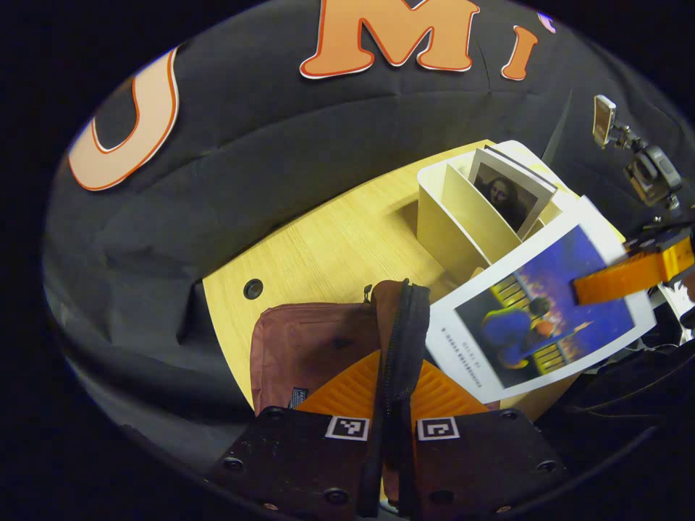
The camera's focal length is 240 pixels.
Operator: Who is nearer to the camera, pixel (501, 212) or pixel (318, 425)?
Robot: Pixel (318, 425)
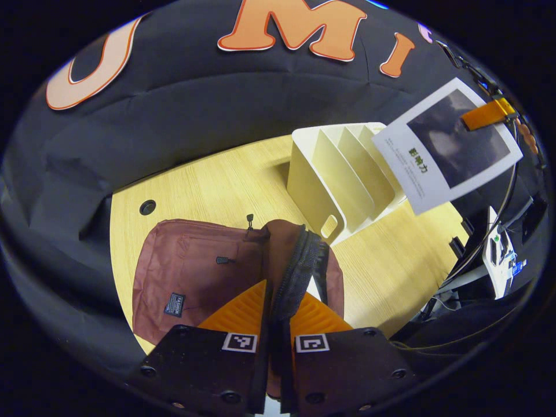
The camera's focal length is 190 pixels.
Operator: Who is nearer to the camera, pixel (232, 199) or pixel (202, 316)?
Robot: Pixel (202, 316)
